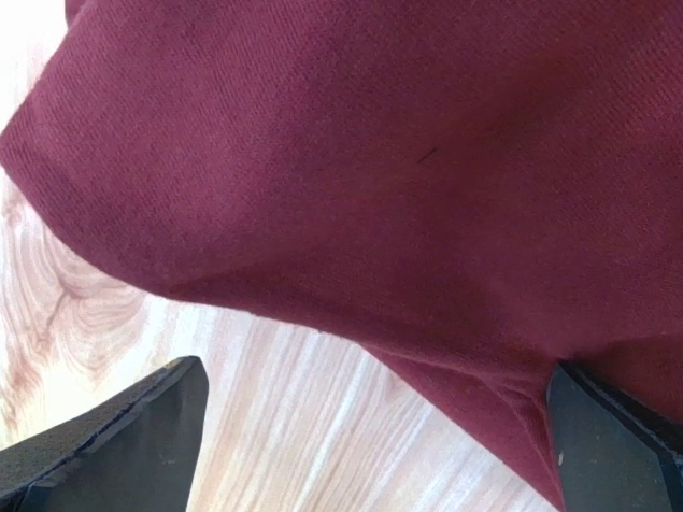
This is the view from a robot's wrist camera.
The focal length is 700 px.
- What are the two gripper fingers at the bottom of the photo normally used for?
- They are used for grasping and holding objects.
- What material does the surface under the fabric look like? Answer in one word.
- Wood
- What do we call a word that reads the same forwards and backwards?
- A word that reads the same in both directions is called a palindrome.
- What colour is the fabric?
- Dark red, or maroon
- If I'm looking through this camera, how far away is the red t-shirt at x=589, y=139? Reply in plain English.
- Seen from the camera, the red t-shirt at x=589, y=139 lies at a depth of 0.110 m.
